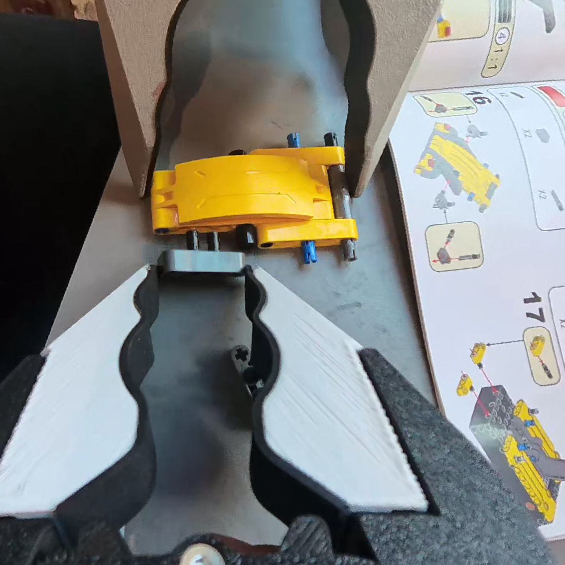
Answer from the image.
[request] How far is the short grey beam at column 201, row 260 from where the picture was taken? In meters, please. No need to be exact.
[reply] 0.14 m
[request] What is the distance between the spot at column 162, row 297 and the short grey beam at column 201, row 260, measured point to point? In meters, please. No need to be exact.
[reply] 0.02 m
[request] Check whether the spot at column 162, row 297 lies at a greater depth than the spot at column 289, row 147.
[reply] no
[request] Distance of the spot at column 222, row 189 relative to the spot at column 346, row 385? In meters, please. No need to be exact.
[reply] 0.09 m
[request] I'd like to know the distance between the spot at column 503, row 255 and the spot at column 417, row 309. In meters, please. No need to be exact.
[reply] 0.04 m
